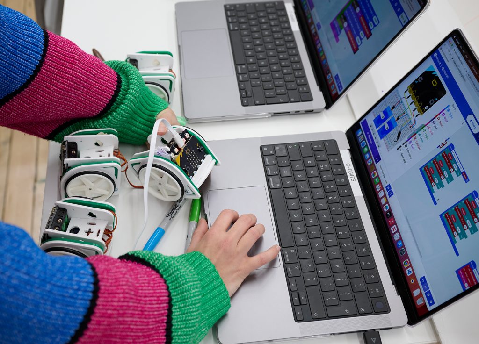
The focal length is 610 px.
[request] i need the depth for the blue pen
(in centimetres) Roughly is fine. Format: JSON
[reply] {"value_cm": 92}
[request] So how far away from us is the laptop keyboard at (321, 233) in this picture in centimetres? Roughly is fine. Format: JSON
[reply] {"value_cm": 92}
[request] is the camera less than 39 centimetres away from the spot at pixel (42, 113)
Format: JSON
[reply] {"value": false}
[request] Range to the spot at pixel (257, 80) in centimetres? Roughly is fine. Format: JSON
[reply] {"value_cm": 108}
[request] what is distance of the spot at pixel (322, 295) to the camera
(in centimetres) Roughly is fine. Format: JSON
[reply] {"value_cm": 87}
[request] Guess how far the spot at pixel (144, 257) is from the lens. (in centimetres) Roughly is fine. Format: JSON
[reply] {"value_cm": 81}
